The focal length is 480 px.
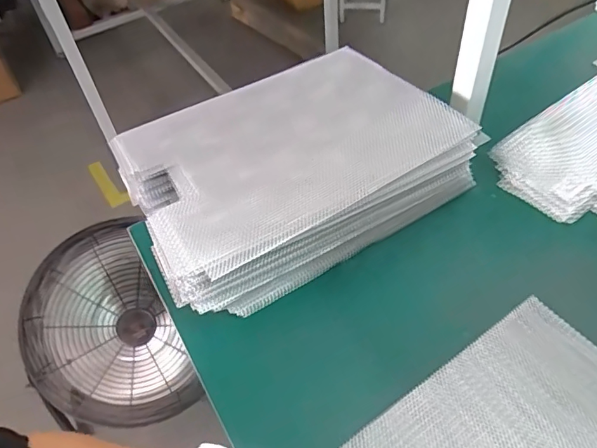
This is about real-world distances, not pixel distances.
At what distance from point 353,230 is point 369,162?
0.07 metres

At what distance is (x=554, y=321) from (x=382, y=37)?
2.07 metres

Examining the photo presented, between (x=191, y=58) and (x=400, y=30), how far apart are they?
1.10m

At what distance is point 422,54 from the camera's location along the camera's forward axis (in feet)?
7.82

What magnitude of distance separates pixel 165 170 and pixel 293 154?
144 mm

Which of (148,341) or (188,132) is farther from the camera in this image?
(148,341)

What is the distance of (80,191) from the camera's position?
1805 mm

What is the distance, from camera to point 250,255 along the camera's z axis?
1.463ft

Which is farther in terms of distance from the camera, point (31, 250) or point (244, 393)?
point (31, 250)

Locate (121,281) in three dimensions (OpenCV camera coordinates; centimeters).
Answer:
(-37.4, 12.1, 102.3)

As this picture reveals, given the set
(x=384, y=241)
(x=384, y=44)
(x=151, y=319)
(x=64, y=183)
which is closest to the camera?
(x=384, y=241)

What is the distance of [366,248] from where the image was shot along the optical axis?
0.55 m

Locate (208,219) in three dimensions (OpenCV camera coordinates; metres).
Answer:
(-0.088, -0.005, 0.471)

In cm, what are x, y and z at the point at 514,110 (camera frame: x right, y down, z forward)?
(29.7, -15.6, 66.4)

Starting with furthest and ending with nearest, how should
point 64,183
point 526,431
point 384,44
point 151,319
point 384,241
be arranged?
point 384,44, point 64,183, point 151,319, point 384,241, point 526,431

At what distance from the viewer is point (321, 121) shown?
21.81 inches

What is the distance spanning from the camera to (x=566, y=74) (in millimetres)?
728

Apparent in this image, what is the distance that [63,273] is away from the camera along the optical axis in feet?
3.41

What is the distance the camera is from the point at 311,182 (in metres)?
0.50

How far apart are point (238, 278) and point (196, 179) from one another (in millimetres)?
129

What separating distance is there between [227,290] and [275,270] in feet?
0.17

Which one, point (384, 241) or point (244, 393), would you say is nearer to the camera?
point (244, 393)

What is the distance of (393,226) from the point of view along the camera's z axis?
54.4 centimetres
